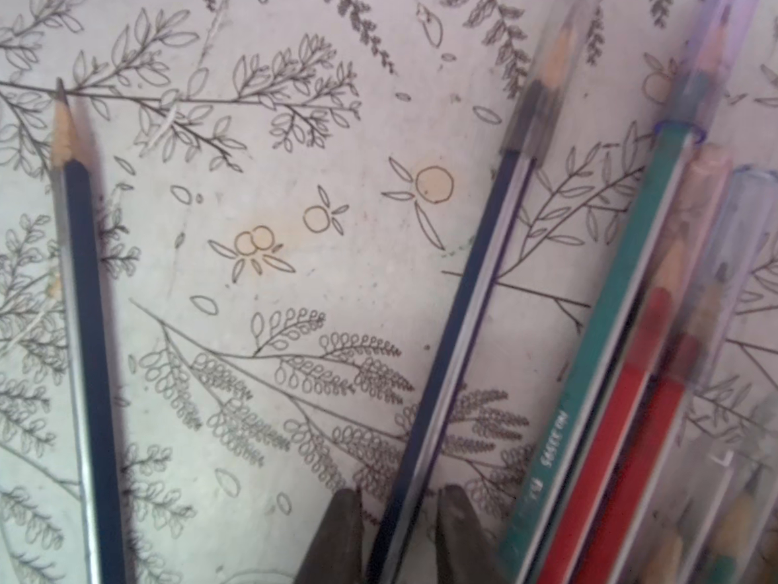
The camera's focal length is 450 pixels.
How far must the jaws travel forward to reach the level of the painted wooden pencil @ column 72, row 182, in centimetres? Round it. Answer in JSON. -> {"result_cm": 3}
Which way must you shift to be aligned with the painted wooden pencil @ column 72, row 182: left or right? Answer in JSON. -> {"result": "left"}
